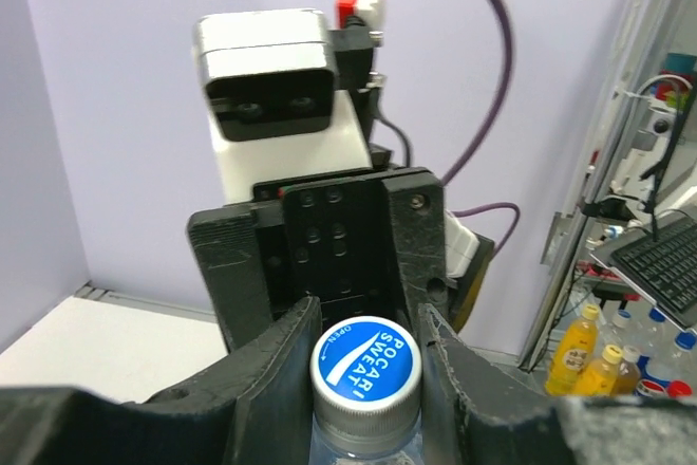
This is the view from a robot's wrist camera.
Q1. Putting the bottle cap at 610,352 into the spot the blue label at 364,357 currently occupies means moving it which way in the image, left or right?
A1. left

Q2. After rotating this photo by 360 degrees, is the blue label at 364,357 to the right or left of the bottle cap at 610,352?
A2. left

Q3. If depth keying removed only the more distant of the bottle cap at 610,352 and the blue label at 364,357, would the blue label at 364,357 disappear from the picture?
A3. no

